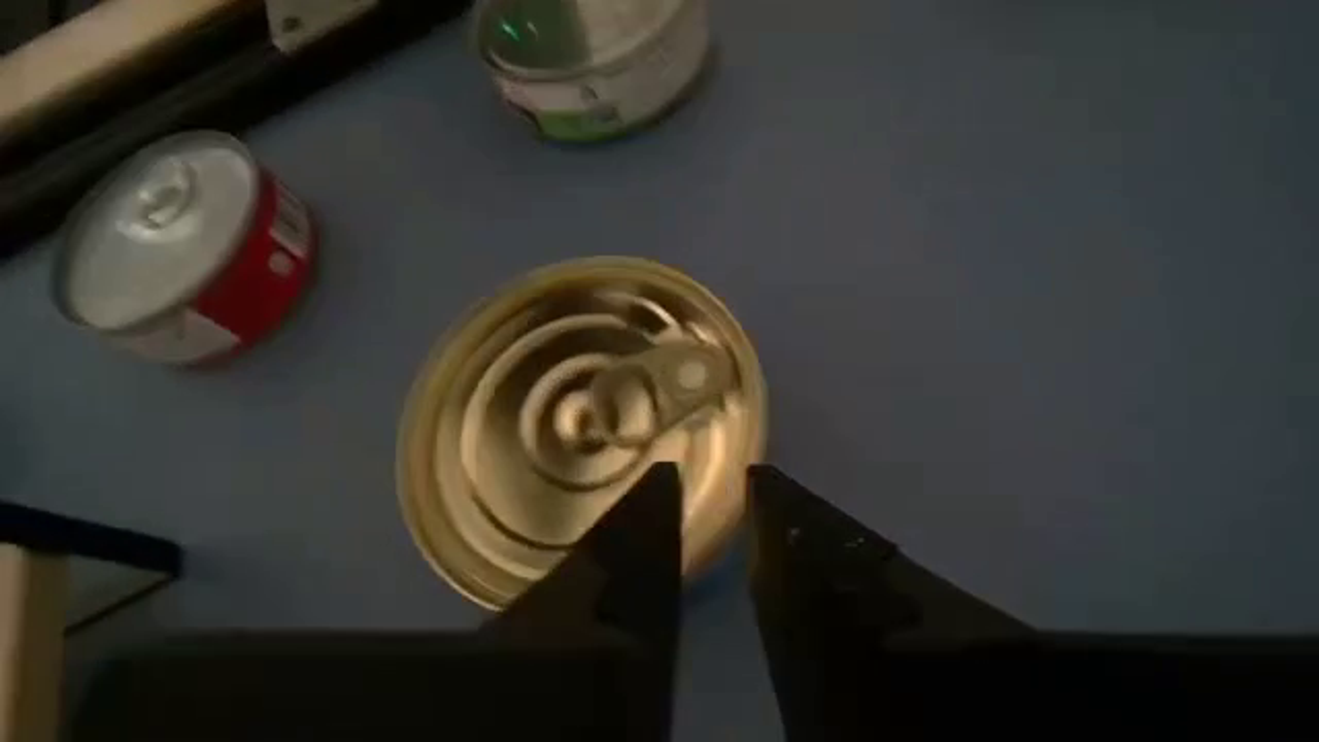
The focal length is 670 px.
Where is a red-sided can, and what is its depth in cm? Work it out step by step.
Position in the image: (190, 233)
Edge pixels: (108, 336), (267, 172)
Apparent span = √((267 - 108)² + (336 - 172)²) = 228 px
True span ≈ 7.6 cm
Depth = focal length × true span / apparent span = 670 × 7.6 / 228 = 22.3 cm
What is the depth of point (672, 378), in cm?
14.2
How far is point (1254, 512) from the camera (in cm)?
14.4
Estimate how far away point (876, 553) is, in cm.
7.3
